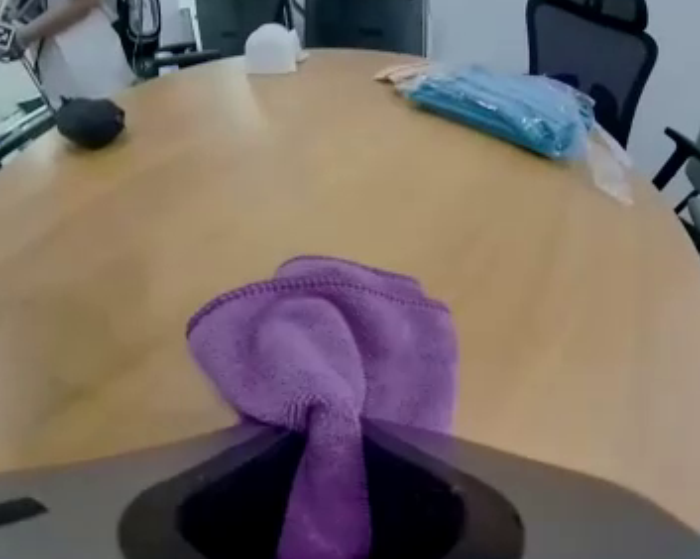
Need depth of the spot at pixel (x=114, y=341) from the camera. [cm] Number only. 13.6
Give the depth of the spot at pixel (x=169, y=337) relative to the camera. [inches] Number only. 5.5
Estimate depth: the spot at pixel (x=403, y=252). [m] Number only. 0.186
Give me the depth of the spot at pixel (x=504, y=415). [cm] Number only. 12.4
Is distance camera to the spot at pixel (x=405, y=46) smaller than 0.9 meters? Nope.
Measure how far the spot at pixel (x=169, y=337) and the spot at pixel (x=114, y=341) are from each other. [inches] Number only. 1.4
